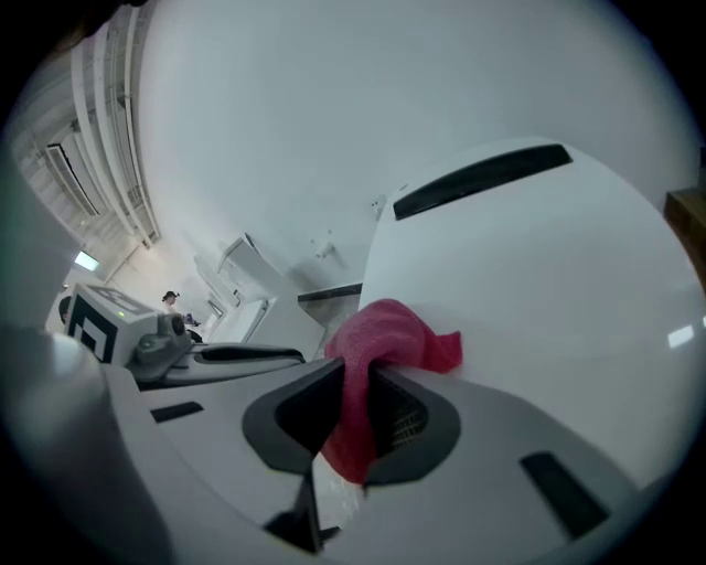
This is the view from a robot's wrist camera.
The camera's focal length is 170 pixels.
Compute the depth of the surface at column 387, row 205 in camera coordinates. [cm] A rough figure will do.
32 cm.

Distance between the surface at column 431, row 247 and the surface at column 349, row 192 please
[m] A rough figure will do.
0.52 m.

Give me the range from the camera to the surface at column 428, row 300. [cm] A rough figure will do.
16 cm.

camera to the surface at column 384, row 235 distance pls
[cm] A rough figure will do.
27 cm.

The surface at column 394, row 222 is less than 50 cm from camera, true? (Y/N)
Y.

